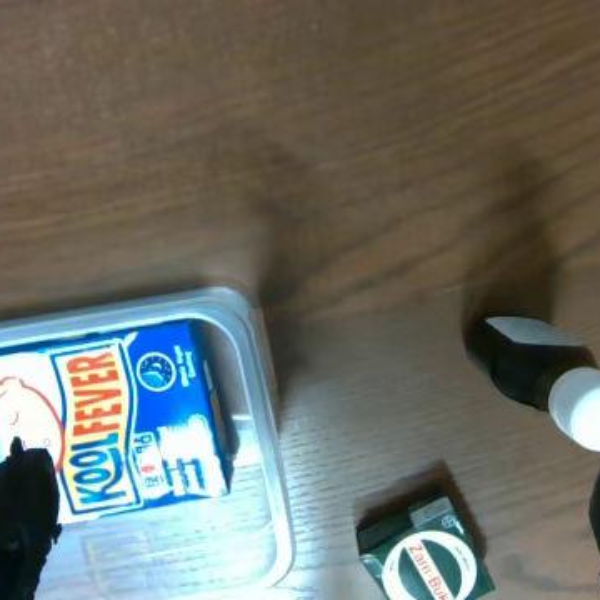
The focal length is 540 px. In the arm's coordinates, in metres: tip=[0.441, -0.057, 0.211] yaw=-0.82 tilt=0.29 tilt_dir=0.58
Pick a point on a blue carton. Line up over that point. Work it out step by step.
Blue carton: pixel (100, 397)
Where the gripper would land: (306, 303)
Offset right in the picture: about -0.110 m
Offset up in the picture: about -0.046 m
Picture right, in the arm's axes = (cos(yaw), sin(yaw)) = (cos(-0.82), sin(-0.82)) = (0.682, -0.731)
Picture up, in the arm's axes = (-sin(yaw), cos(yaw)) = (0.731, 0.682)
Move = offset right * picture right + offset up * picture up = -0.110 * (0.682, -0.731) + (-0.046) * (0.731, 0.682) = (-0.109, 0.049) m
Target = tip + move = (0.441, -0.057) + (-0.109, 0.049) = (0.332, -0.008) m
Distance to move = sqrt((-0.109)^2 + 0.049^2) = 0.120 m
Lined up to begin with (within 0.02 m)? 0.120 >= 0.02, so no
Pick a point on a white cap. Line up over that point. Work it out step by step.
White cap: pixel (592, 405)
Where the gripper would land: (306, 303)
Offset right in the picture: about 0.110 m
Offset up in the picture: about -0.023 m
Picture right, in the arm's axes = (cos(yaw), sin(yaw)) = (cos(-0.82), sin(-0.82)) = (0.682, -0.731)
Picture up, in the arm's axes = (-sin(yaw), cos(yaw)) = (0.731, 0.682)
Move = offset right * picture right + offset up * picture up = 0.110 * (0.682, -0.731) + (-0.023) * (0.731, 0.682) = (0.058, -0.096) m
Target = tip + move = (0.441, -0.057) + (0.058, -0.096) = (0.499, -0.153) m
Distance to move = sqrt(0.058^2 + (-0.096)^2) = 0.112 m
Lined up to begin with (within 0.02 m)? 0.112 >= 0.02, so no
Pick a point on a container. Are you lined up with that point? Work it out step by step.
Container: pixel (204, 549)
Where the gripper would land: (306, 303)
Offset right in the picture: about -0.065 m
Offset up in the picture: about -0.160 m
Picture right, in the arm's axes = (cos(yaw), sin(yaw)) = (cos(-0.82), sin(-0.82)) = (0.682, -0.731)
Picture up, in the arm's axes = (-sin(yaw), cos(yaw)) = (0.731, 0.682)
Move = offset right * picture right + offset up * picture up = -0.065 * (0.682, -0.731) + (-0.160) * (0.731, 0.682) = (-0.161, -0.062) m
Target = tip + move = (0.441, -0.057) + (-0.161, -0.062) = (0.280, -0.119) m
Distance to move = sqrt((-0.161)^2 + (-0.062)^2) = 0.173 m
Lined up (within 0.02 m)? 0.173 >= 0.02, so no
